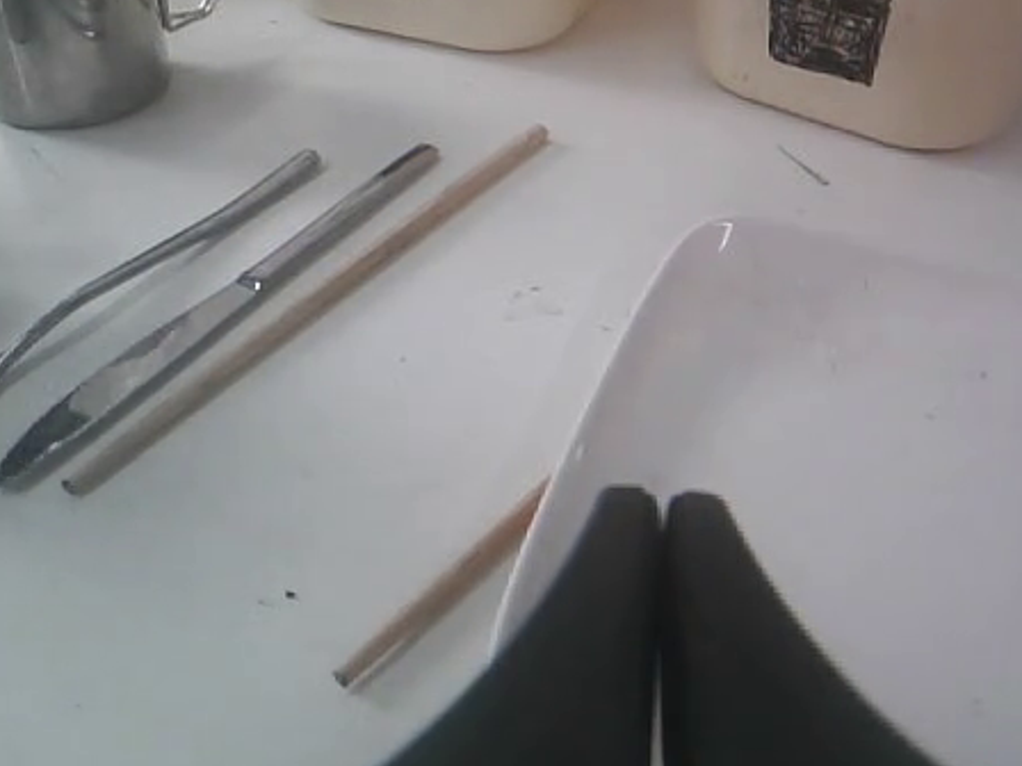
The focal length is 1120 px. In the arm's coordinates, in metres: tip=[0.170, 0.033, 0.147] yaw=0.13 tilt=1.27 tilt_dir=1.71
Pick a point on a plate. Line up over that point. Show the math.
Plate: pixel (1007, 498)
Where the gripper would land: below the picture
Gap right in the picture ≈ 0.110 m
Gap up in the picture ≈ 0.155 m
Picture right, in the arm's axes = (cos(yaw), sin(yaw)) = (cos(0.13), sin(0.13)) = (0.992, 0.130)
Picture up, in the arm's axes = (-sin(yaw), cos(yaw)) = (-0.130, 0.992)
Move = gap right * picture right + gap up * picture up = 0.110 * (0.992, 0.130) + 0.155 * (-0.130, 0.992) = (0.089, 0.168) m
Target = tip + move = (0.170, 0.033) + (0.089, 0.168) = (0.259, 0.201) m
Distance to move = sqrt(0.089^2 + 0.168^2) = 0.190 m
Lined up already (within 0.02 m)? 0.190 >= 0.02, so no
